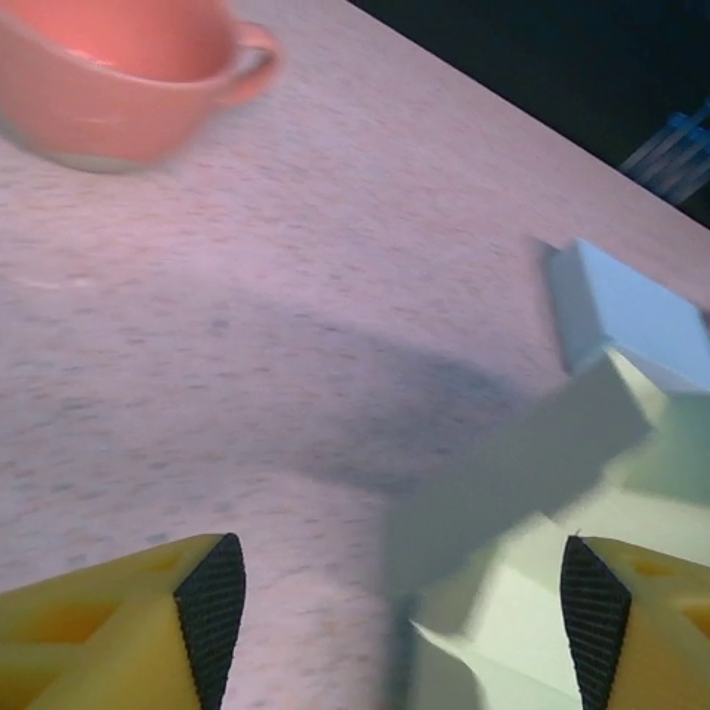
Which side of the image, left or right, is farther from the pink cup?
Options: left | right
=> right
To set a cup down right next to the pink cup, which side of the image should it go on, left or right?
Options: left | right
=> left
